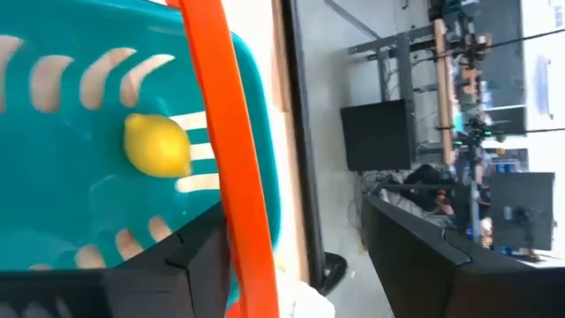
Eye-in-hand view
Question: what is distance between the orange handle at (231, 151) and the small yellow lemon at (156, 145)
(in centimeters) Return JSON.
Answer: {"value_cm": 13.0}

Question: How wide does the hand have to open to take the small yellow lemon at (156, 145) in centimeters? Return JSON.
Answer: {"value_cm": 4.4}

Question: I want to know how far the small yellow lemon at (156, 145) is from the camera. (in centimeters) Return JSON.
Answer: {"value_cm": 18.9}

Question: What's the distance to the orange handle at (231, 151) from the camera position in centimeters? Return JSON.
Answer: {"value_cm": 7.9}

